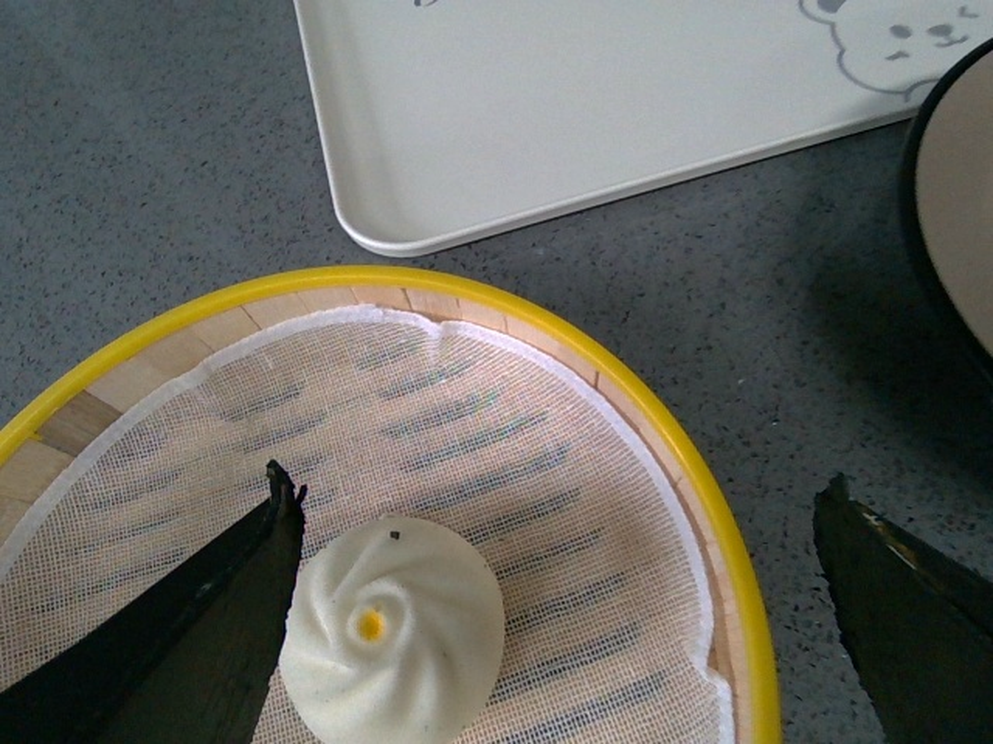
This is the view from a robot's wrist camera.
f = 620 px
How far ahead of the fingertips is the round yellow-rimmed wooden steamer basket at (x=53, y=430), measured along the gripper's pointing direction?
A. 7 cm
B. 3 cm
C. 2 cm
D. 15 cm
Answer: A.
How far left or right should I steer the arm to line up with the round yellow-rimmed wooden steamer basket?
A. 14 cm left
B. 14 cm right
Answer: A.
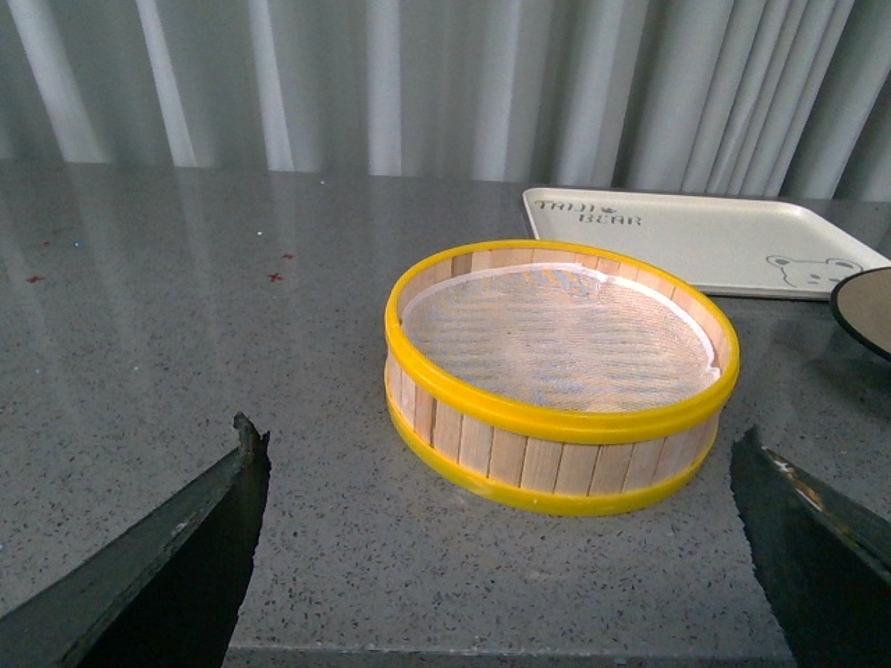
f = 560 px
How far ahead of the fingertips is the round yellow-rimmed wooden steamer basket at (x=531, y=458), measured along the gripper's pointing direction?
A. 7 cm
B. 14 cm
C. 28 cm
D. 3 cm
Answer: B.
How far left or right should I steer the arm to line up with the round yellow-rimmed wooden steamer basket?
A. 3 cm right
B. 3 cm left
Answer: A.
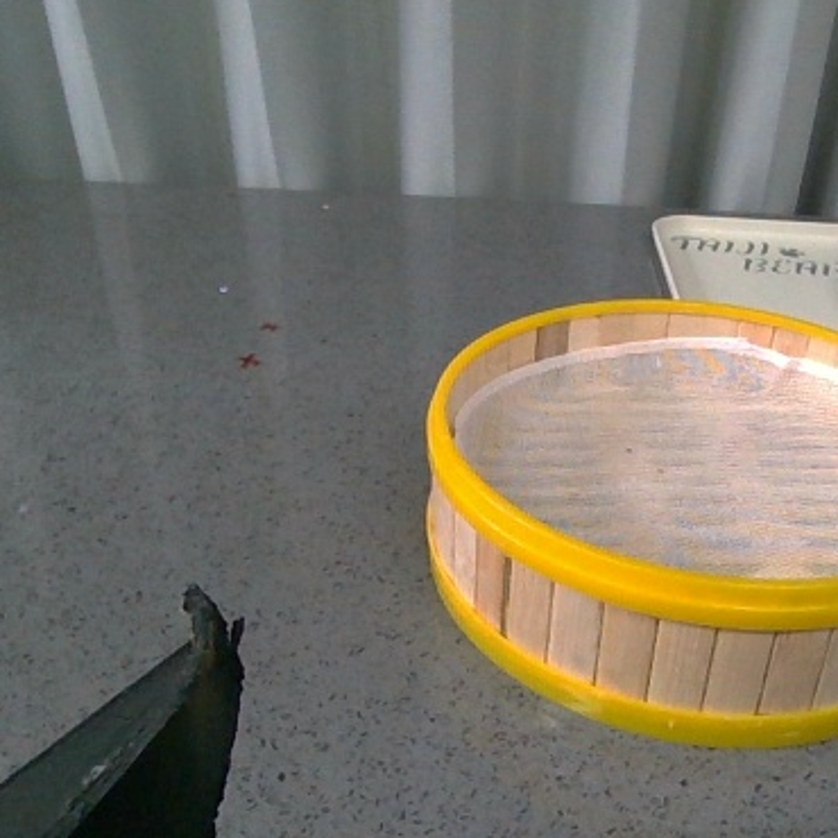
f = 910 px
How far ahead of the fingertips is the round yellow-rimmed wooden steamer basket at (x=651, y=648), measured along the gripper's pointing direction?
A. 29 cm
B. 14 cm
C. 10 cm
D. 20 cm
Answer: B.
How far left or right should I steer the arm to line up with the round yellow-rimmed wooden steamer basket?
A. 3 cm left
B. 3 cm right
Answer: B.
